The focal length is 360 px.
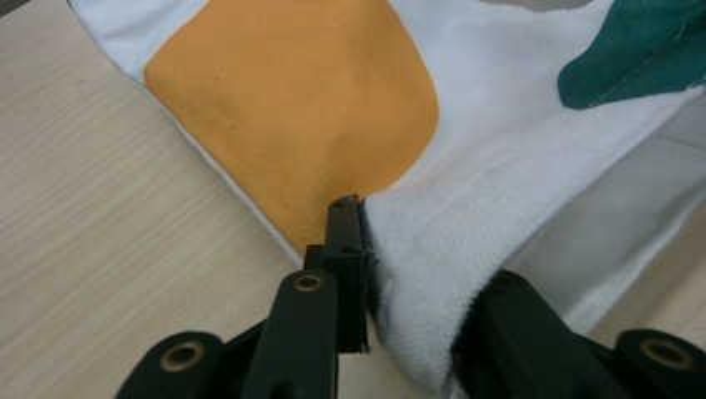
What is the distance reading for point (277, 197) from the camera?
14.9 cm

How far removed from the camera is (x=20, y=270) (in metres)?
0.199

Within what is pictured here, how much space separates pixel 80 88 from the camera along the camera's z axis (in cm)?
27.6

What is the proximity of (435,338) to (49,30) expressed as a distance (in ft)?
1.482

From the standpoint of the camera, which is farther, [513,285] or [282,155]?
[282,155]

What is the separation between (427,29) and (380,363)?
0.156 m

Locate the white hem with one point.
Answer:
(467, 208)

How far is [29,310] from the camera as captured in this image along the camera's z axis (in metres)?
0.183

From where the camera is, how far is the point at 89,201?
0.693 ft

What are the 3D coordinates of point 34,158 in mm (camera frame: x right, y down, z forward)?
(-220, -28, 247)

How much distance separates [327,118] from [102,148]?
6.62 inches

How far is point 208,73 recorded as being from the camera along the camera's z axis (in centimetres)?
17.7

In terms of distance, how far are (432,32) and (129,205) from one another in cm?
18.7

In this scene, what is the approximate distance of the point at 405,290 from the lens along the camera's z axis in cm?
8.0

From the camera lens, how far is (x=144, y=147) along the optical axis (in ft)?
0.727

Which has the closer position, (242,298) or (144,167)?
(242,298)

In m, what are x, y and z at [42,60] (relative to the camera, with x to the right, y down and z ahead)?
(-0.274, -0.123, 0.316)

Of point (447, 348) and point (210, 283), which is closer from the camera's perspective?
point (447, 348)
